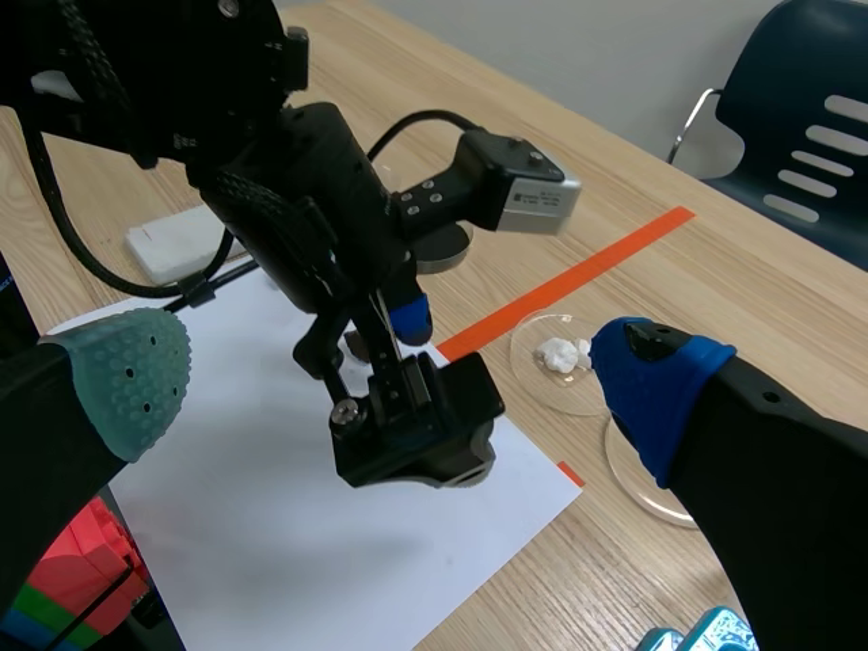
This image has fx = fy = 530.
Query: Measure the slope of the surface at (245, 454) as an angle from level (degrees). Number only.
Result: 0
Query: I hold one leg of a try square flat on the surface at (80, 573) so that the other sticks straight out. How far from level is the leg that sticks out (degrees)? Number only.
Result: 19
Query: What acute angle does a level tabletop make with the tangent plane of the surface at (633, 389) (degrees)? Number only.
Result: 88
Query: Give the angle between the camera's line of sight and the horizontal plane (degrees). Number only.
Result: 48
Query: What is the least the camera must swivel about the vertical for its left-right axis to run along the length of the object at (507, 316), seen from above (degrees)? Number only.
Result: 39
